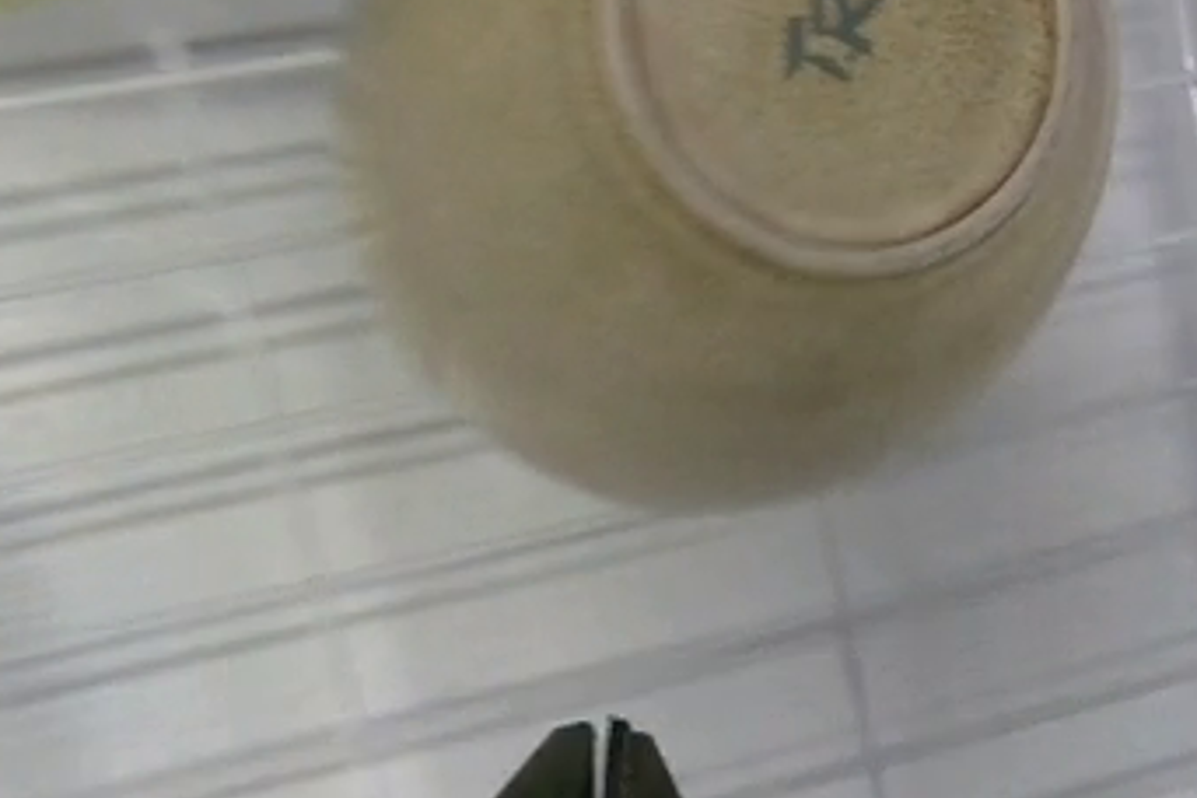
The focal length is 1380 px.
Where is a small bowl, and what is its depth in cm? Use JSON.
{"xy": [733, 96], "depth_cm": 15.9}
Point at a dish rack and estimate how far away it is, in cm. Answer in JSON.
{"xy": [15, 600], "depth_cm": 24.6}
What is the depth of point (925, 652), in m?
0.289
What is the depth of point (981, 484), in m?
0.288
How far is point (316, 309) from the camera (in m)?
0.254
